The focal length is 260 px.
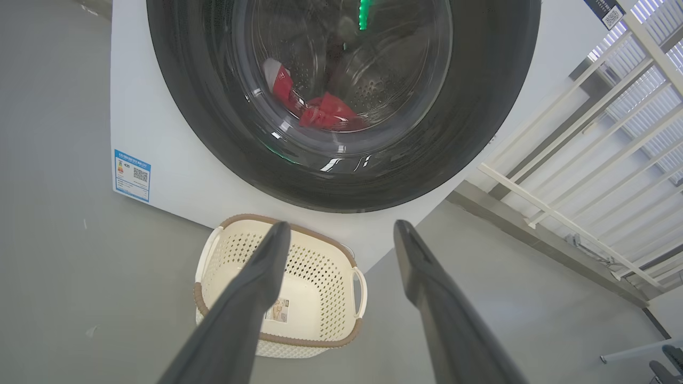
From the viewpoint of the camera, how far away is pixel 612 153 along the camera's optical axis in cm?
133.9

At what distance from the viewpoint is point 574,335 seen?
1124 mm

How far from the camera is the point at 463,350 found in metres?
0.056

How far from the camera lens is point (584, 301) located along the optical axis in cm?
144.6

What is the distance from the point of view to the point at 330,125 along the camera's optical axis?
49.0 centimetres

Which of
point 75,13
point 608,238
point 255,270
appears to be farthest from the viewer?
point 608,238

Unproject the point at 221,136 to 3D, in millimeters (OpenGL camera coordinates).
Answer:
(-186, 106, -396)

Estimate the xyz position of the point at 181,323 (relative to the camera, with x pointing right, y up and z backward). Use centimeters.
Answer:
(-28.6, -20.9, -45.2)

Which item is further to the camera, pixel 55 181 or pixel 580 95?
pixel 580 95

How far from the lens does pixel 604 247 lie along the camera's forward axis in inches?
67.69

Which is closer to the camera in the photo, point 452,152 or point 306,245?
point 452,152

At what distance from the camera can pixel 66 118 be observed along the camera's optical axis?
1.986 feet

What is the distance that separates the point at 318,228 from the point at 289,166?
0.595 ft

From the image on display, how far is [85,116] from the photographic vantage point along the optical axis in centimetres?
63.6

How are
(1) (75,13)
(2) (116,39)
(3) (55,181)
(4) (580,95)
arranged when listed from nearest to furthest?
(2) (116,39), (3) (55,181), (1) (75,13), (4) (580,95)

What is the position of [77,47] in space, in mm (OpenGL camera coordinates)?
(-868, 519, -787)

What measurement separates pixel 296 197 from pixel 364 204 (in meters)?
0.120

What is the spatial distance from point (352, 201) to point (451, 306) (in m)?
0.387

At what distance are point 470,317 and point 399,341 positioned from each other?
2.250ft

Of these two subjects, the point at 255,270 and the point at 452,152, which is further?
the point at 452,152

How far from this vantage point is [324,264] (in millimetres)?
602

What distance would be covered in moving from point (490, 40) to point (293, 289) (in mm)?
577

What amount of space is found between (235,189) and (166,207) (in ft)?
0.570
